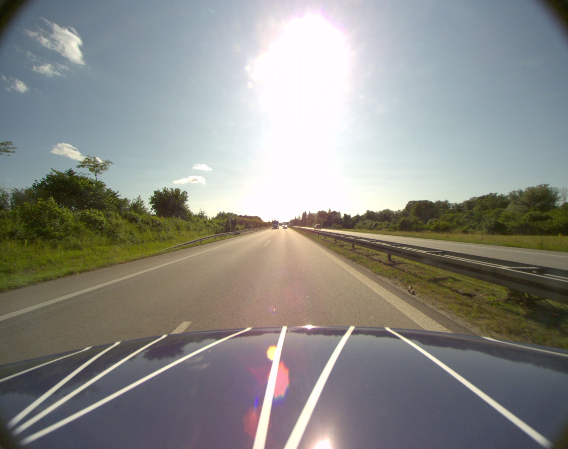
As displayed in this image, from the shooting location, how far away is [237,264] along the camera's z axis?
8.57m

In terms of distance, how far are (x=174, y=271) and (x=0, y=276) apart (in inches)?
248

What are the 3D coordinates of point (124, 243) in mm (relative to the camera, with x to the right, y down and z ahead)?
(-11464, 1200, 14197)

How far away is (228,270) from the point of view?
7591 millimetres

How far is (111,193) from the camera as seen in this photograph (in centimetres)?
1654

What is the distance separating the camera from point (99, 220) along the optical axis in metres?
13.2

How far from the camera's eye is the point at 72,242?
11.2 metres

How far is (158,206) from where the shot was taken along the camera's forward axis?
83.2 ft

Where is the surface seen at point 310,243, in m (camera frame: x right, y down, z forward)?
(2.12, 1.37, 16.72)

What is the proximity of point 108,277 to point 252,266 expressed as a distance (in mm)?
5197

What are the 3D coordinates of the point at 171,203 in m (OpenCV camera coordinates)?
(-14.97, -3.07, 26.32)

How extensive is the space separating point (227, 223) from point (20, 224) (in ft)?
91.1

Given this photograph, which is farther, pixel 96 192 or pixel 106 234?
pixel 96 192

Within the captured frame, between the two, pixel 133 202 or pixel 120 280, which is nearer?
pixel 120 280

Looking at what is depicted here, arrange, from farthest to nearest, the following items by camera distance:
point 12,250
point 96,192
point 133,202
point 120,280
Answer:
point 133,202
point 96,192
point 12,250
point 120,280

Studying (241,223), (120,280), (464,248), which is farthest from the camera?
(241,223)

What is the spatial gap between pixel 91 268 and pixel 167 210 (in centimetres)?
1970

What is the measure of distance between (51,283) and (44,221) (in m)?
6.54

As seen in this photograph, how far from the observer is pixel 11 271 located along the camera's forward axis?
7798 mm

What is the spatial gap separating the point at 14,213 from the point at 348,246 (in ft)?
60.3

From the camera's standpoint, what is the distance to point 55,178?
13866mm

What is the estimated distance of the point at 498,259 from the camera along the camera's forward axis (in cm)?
903

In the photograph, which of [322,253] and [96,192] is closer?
[322,253]
